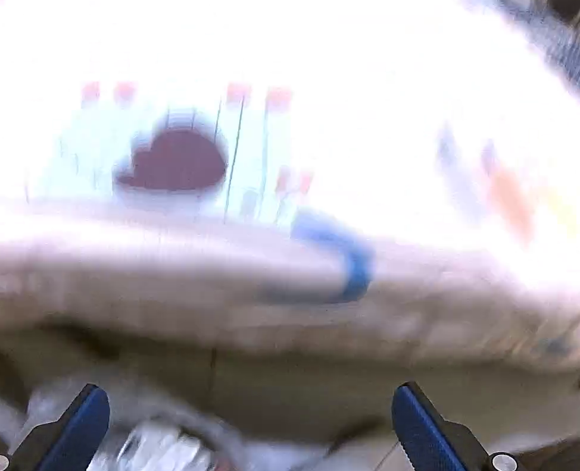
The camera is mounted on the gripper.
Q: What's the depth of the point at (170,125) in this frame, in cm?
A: 15.3cm
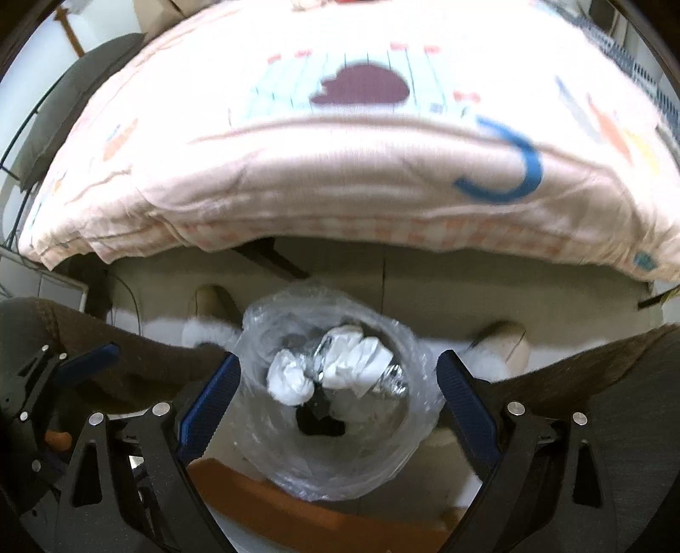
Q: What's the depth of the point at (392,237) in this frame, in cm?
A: 14.5cm
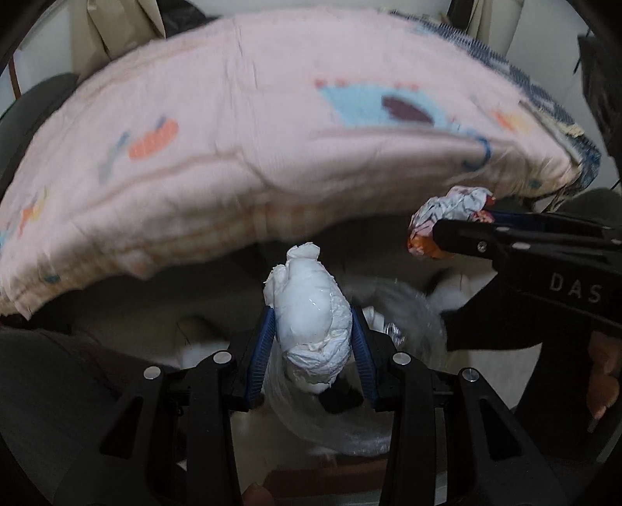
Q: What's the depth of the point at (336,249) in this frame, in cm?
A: 54.8cm
